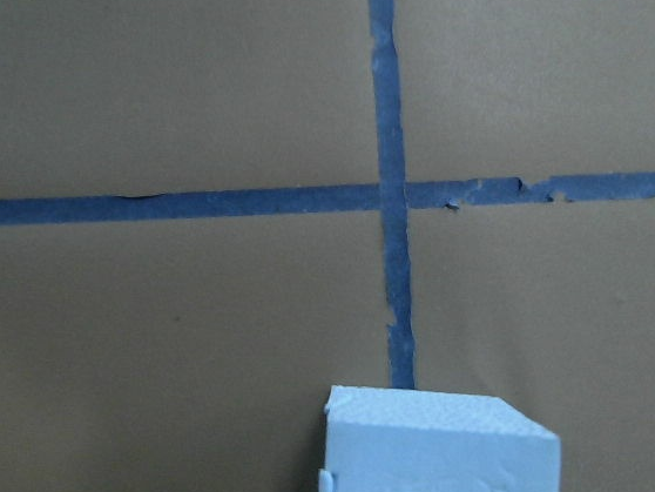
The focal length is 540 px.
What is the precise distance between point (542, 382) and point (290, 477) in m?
0.096

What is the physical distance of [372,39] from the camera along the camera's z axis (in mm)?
205

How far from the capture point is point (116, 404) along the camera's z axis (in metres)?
0.200

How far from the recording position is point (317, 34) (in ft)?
0.677

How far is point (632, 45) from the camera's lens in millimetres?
201

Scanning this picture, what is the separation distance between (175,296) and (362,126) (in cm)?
9.4

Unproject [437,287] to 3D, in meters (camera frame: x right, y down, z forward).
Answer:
(0.040, 0.015, 0.198)

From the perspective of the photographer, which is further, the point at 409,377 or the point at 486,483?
the point at 409,377

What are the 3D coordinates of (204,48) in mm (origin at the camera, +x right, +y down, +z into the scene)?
(-47, -76, 208)

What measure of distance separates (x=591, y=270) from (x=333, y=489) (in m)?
0.122

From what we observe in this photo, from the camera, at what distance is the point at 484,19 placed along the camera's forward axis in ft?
0.669

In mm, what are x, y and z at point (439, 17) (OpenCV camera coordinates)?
(43, -88, 205)

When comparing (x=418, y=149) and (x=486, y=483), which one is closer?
(x=486, y=483)

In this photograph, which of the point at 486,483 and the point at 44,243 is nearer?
the point at 486,483

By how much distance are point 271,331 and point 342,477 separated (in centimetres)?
7.2

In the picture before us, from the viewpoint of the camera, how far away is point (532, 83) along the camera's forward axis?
20.2cm

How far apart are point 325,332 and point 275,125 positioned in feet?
0.262

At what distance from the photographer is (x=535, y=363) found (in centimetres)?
19.4

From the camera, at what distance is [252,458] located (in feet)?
0.644

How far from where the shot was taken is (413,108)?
0.203 m

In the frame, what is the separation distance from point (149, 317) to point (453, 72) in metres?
0.146
